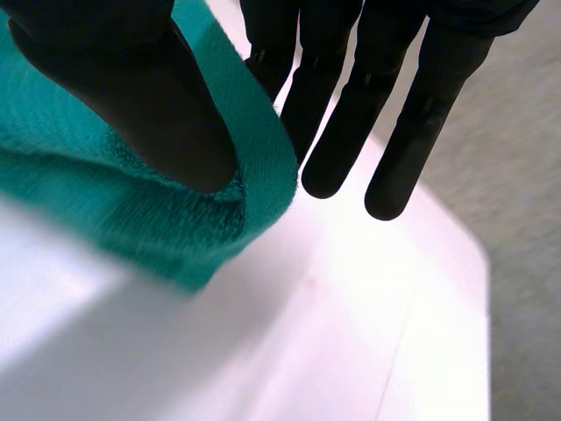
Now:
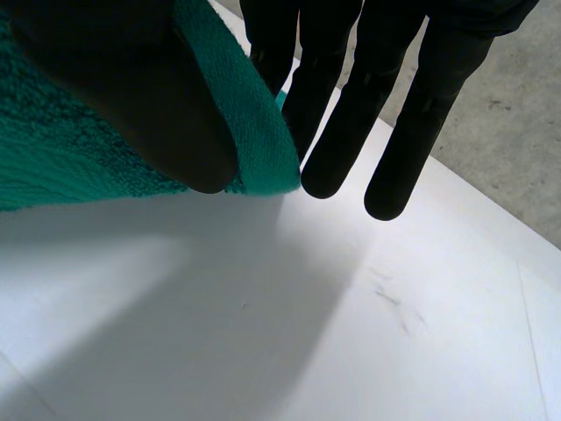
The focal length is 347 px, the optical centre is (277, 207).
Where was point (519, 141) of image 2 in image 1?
[458, 148]
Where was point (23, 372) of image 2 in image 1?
[90, 309]
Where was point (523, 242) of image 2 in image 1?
[442, 232]
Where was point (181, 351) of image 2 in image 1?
[172, 303]
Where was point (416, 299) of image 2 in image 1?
[330, 277]
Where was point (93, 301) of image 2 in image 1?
[122, 272]
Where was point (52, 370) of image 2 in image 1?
[104, 309]
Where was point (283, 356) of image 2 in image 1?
[231, 309]
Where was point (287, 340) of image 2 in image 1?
[235, 300]
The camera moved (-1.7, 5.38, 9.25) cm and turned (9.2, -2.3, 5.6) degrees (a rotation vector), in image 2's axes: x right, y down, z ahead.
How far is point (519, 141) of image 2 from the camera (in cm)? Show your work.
Same point in image 1: (458, 148)
Lens distortion: small
With the camera's turn undone = (458, 148) rotated by (-9.2, 2.3, -5.6) degrees = (469, 186)
Disparity in x = 469 - 519 = -50 px
Pixels from centre = 469 - 277 = 192 px
Depth = (focal length × move right - pixels from centre × move ahead) / disparity = (347 × (-1.7) - 192 × 9.25) / (-50) = (-589.9 - 1776) / (-50) = -2365.9 / (-50) = 47.3 cm
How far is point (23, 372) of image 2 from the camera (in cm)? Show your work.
Same point in image 1: (90, 309)
Lens distortion: small
With the camera's turn undone = (90, 309) rotated by (-9.2, 2.3, -5.6) degrees = (110, 389)
Disparity in x = 110 - 23 = 87 px
Pixels from centre = 110 - 277 = -167 px
Depth = (focal length × move right - pixels from centre × move ahead) / disparity = (347 × (-1.7) - (-167) × 9.25) / 87 = (-589.9 - (-1544.75)) / 87 = 954.85 / 87 = 11.0 cm
